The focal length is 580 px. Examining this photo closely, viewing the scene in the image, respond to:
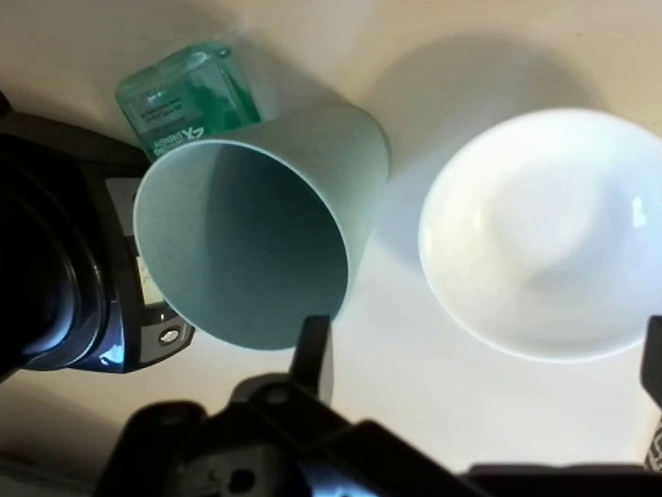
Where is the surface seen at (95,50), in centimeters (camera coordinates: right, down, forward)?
(-13.4, -11.4, 35.0)

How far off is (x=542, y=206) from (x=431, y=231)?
0.201ft

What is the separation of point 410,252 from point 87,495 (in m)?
0.353

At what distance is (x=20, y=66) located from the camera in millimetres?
371

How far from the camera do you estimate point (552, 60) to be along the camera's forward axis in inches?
10.68

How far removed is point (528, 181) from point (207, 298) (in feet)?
0.558

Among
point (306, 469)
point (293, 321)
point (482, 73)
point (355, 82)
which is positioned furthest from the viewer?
point (355, 82)

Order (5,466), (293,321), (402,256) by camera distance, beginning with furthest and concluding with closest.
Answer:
(5,466), (402,256), (293,321)

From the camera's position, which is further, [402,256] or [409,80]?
[402,256]

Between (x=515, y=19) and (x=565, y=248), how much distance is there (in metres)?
0.120

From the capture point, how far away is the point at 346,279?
0.715 feet

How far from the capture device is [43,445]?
55.5 centimetres

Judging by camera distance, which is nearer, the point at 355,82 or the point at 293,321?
the point at 293,321

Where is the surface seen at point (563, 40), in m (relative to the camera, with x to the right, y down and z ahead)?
(0.109, -0.097, 0.266)

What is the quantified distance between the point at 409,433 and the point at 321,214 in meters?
0.174

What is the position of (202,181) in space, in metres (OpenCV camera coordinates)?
(-0.053, -0.028, 0.247)

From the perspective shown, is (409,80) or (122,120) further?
(122,120)

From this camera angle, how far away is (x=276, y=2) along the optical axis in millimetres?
303

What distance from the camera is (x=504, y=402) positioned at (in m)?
0.367

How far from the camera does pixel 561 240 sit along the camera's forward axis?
30.3cm

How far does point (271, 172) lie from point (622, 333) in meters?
0.200

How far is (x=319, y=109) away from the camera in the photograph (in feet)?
0.975

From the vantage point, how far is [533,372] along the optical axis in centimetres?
35.1
